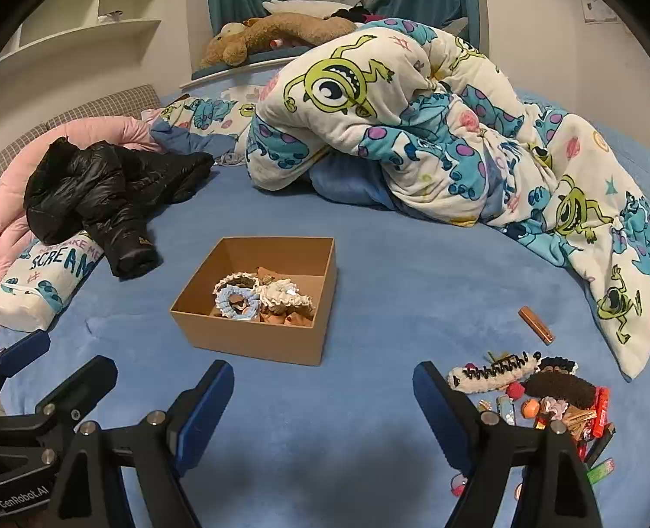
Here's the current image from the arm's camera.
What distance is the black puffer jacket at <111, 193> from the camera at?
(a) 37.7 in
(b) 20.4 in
b
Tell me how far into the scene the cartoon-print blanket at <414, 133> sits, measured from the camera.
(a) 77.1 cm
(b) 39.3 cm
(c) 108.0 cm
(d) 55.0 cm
d
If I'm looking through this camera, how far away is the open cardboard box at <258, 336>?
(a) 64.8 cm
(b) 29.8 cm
b
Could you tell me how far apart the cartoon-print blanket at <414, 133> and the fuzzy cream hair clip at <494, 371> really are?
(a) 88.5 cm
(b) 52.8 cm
b
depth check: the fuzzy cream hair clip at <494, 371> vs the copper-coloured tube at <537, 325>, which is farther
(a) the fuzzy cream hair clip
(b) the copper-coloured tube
b
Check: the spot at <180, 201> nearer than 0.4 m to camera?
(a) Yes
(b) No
b
